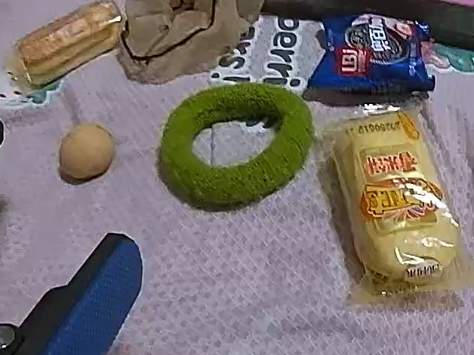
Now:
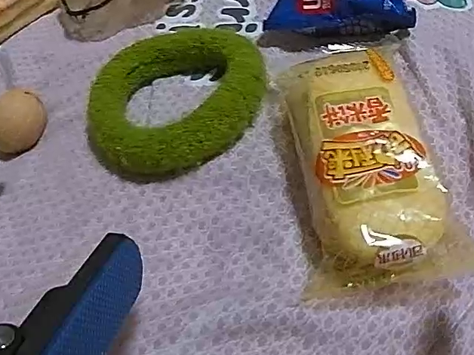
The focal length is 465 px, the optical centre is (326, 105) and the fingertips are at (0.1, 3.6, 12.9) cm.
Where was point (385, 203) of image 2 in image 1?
[412, 232]
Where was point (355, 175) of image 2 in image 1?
[391, 212]
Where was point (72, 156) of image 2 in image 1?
[144, 185]
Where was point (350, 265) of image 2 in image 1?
[385, 279]
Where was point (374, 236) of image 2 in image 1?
[405, 256]
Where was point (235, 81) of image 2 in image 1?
[291, 132]
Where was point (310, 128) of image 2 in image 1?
[355, 174]
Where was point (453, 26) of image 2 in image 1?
[464, 88]
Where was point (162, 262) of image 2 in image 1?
[232, 276]
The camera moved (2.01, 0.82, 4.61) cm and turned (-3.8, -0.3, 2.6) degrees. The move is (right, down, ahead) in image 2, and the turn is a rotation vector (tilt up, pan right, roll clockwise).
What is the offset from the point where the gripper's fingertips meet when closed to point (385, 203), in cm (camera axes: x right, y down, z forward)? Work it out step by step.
In image 1: (412, 232)
Lens distortion: too large to triangulate
Depth ≈ 13.7 cm
Right of the camera = (x − centre x) × depth / focal length = (385 − 326) × 13.7 / 465 = 1.7 cm
Down from the camera = (y − centre y) × depth / focal length = (203 − 105) × 13.7 / 465 = 2.9 cm
Offset = (right, down, depth) − fingertips = (1.7, 2.9, 13.7) − (0.1, 3.6, 12.9) = (1.6, -0.7, 0.8) cm
Between the fingers? maybe
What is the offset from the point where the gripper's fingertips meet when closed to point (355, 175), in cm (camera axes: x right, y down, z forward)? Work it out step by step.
In image 1: (391, 212)
Lens distortion: small
With the camera's turn undone = (391, 212) rotated by (3.8, 0.3, -2.6) degrees = (397, 177)
Parallax in x = 397 − 355 = 42 px
Pixels from centre = 397 − 326 = 71 px
Depth = (focal length × move right − pixels from centre × move ahead) / parallax = (465 × 2.01 − 71 × 4.61) / 42 = (934.65 − 327.31) / 42 = 607.34 / 42 = 14.5 cm
Right of the camera = (x − centre x) × depth / focal length = (355 − 326) × 14.5 / 465 = 0.9 cm
Down from the camera = (y − centre y) × depth / focal length = (175 − 105) × 14.5 / 465 = 2.2 cm
Offset = (right, down, depth) − fingertips = (0.9, 2.2, 14.5) − (0.1, 3.6, 12.9) = (0.8, -1.4, 1.6) cm
Between the fingers? no
